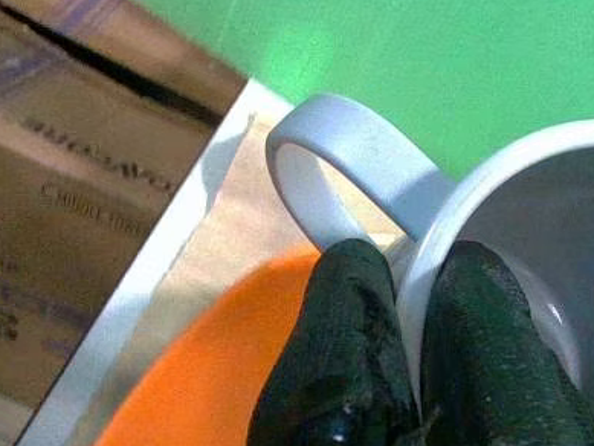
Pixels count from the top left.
Operator: Does the camera see the surface at 89,112 at a greater distance than the surface at 501,297? Answer yes or no.
Robot: Yes.
Operator: How far off is the surface at 190,257 from the surface at 284,31? Answer in centimeters. No need to be exact.
Robot: 14 centimetres.
Operator: Depth check: which is nearer the camera, the surface at 322,74 or the surface at 190,257?
Robot: The surface at 190,257.
